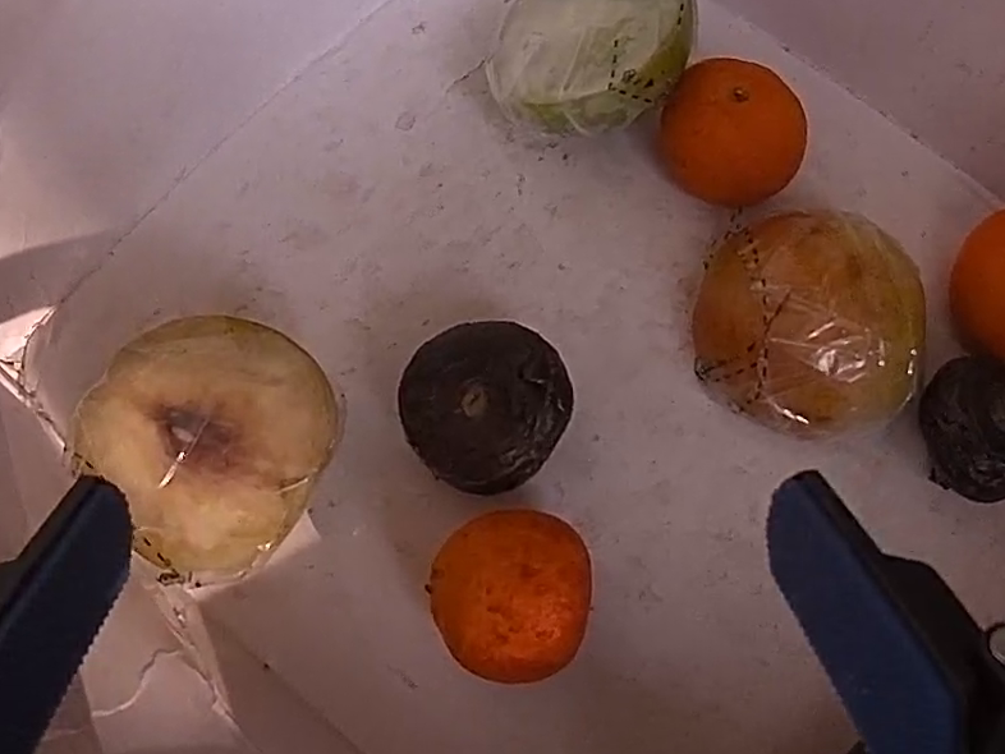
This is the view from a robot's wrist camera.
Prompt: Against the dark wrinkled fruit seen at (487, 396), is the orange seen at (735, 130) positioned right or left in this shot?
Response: right

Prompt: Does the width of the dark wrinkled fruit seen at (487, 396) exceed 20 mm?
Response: yes

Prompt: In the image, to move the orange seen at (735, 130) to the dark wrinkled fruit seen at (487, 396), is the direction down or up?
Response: down

